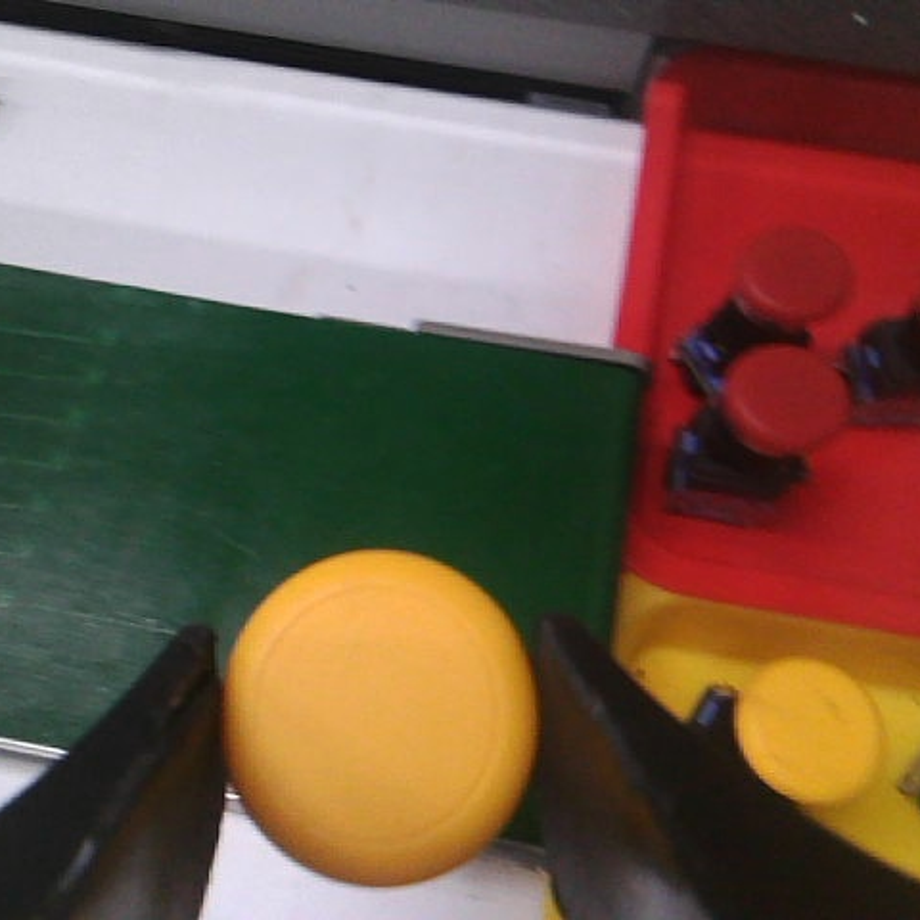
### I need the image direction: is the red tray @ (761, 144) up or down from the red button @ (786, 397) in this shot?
up

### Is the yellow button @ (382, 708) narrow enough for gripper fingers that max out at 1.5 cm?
no

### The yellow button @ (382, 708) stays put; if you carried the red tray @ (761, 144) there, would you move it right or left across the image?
left

